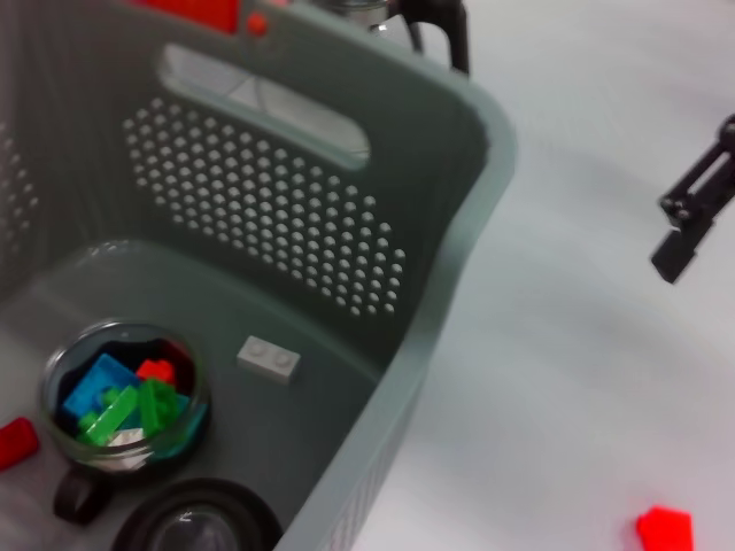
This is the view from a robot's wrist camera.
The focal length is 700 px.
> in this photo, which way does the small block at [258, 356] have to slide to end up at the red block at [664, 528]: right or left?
Right
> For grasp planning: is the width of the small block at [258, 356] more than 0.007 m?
Yes
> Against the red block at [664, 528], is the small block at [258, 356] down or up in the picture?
Up
